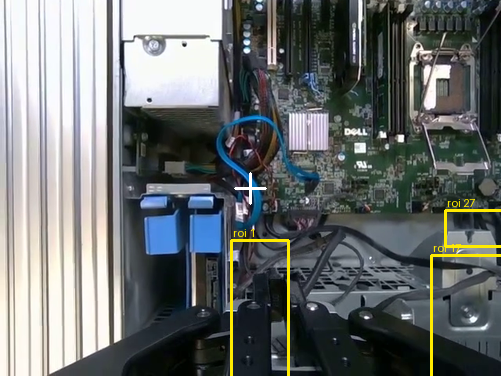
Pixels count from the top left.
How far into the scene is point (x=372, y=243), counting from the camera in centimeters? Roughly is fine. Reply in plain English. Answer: I'd say 35 cm.
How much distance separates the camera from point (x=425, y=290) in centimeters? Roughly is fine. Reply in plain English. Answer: The depth is 24 cm.
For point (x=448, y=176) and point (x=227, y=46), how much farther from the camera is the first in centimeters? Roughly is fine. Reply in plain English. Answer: It's 13 cm deeper.
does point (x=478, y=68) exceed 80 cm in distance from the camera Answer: no
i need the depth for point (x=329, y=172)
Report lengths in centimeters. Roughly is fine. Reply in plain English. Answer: Point (x=329, y=172) sits about 35 cm away.
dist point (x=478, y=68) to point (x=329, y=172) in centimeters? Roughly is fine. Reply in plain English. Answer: Around 21 cm, point to point.
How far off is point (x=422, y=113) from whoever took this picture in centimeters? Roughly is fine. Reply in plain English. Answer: Around 35 cm.
